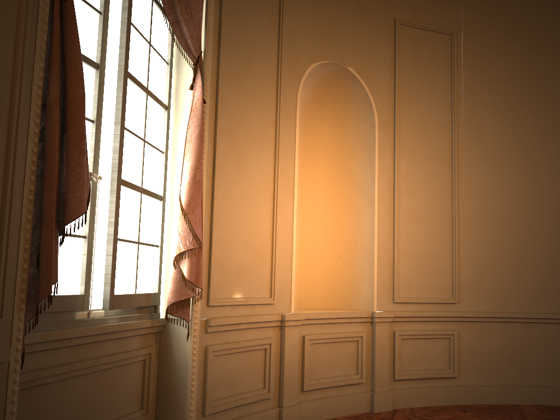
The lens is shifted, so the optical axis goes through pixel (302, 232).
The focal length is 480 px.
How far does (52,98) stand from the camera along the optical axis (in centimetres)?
198

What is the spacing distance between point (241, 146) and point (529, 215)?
10.2 feet

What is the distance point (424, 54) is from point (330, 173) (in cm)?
157

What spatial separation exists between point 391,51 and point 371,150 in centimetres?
103

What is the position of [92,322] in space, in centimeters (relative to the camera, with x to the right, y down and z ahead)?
(-112, 48, 259)

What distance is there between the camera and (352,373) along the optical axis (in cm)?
430

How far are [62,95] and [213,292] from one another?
1603 mm

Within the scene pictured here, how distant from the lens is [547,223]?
494 cm

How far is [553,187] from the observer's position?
497 centimetres

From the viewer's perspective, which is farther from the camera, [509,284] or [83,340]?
[509,284]

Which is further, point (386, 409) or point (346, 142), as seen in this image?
point (346, 142)

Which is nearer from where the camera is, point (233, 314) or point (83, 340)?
point (83, 340)

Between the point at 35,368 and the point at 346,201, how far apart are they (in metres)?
3.15

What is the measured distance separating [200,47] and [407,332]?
10.0 ft

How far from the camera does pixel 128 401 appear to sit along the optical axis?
2911mm

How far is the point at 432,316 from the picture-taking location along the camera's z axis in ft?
15.4

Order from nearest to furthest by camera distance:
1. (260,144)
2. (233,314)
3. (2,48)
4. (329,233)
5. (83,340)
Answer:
(2,48), (83,340), (233,314), (260,144), (329,233)

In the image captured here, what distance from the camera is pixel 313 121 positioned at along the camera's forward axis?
4.79m

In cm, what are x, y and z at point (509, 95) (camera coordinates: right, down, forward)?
(217, -143, 507)

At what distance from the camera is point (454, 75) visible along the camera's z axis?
499 cm

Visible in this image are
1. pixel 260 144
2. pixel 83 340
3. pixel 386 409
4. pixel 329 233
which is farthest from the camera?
pixel 329 233

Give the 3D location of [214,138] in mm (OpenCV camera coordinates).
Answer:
(-608, -653, 3359)

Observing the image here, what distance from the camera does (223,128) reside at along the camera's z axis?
344cm
